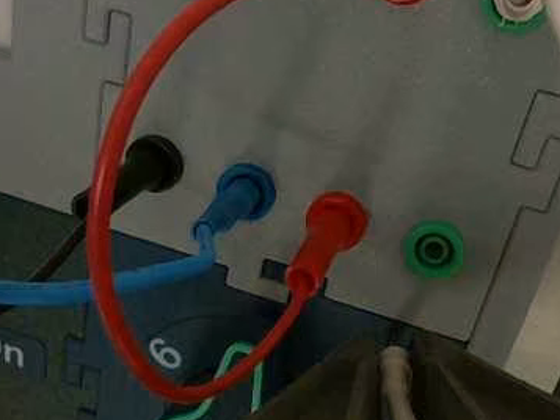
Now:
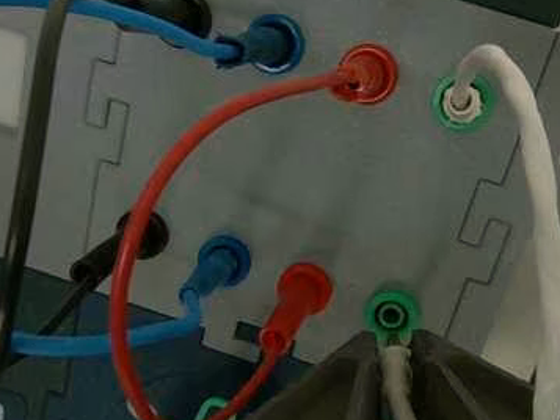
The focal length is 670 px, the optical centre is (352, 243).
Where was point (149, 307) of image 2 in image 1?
[167, 245]
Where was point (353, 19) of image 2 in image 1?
out of view
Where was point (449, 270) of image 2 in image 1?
[500, 197]
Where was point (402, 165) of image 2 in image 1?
[445, 76]
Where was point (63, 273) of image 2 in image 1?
[67, 209]
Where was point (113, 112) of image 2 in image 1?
[114, 24]
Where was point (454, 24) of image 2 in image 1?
out of view
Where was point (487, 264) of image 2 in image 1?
[544, 189]
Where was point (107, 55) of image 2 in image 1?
out of view
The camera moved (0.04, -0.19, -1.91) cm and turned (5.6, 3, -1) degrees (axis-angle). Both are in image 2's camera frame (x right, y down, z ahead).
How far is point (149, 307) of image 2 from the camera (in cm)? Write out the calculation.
Same point in image 1: (167, 245)
Lens distortion: small
Corrected for the turn = (167, 245) rotated by (-5.6, -3, 1) degrees = (127, 308)
Shift in x = 127 - 149 = -22 px
Pixels from centre = 127 - 352 = -225 px
Depth = (focal length · move right - pixels from centre · move ahead) / shift = (670 · 0.04 - (-225) · (-1.91)) / (-22) = (26.8 - 429.75) / (-22) = -402.95 / (-22) = 18.3 cm
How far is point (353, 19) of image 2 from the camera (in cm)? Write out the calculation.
Same point in image 1: out of view, so can't triangulate
Depth ≈ 15.2 cm
